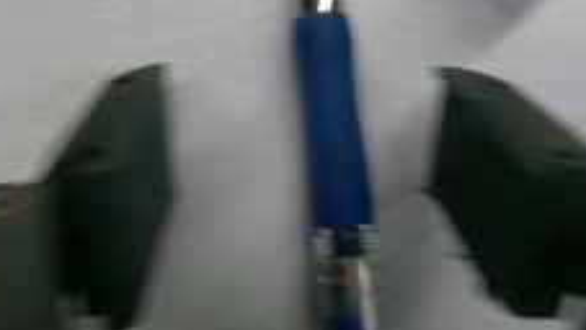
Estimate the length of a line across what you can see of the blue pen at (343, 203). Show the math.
Actual size ≈ 1.0 cm
Edge pixels: (314, 206), (371, 202)
Size in pixels = √((371 − 314)² + (206 − 202)²) = 57 px
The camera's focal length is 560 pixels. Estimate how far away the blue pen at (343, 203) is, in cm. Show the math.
Depth = focal length × actual size ÷ size in pixels = 560 × 1.0 ÷ 57 = 9.8 cm
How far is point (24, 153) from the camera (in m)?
0.104
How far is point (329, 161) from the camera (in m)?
0.101
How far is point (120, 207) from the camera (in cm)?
7.2
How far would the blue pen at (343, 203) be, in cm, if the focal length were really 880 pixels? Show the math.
Depth = focal length × actual size ÷ size in pixels = 880 × 1.0 ÷ 57 = 15.4 cm
